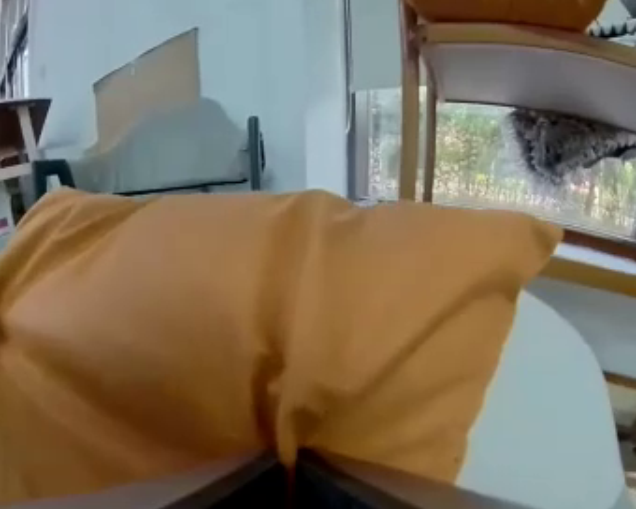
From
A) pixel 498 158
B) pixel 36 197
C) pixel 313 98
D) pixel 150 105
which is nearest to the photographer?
pixel 36 197

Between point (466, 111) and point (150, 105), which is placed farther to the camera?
point (150, 105)

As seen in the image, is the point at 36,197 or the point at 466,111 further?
the point at 466,111

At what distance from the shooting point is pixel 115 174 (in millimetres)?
655

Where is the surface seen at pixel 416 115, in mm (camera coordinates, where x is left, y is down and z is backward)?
(-105, -151, -296)

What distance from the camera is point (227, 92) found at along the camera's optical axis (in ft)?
2.382

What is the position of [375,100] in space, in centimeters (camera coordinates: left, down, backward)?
(-16.9, -45.3, -80.9)

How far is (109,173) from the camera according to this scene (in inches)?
25.23

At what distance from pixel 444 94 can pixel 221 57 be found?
1.963ft

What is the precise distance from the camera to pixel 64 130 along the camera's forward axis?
4.169 feet

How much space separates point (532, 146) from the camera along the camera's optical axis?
466 millimetres

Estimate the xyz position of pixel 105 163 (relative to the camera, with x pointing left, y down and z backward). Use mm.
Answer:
(540, -262, -628)

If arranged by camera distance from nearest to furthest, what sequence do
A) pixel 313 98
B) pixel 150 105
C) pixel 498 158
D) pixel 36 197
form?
pixel 36 197, pixel 313 98, pixel 498 158, pixel 150 105

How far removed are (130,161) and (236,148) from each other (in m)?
0.307

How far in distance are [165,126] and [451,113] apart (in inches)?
31.19

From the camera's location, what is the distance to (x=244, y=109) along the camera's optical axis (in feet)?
2.347

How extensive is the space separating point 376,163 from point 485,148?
0.324 meters

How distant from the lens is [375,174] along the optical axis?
0.924 m

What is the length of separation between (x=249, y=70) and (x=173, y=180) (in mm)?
360

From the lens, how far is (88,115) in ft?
3.598

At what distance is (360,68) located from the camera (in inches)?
29.74

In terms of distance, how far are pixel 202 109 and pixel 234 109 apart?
9.9 centimetres
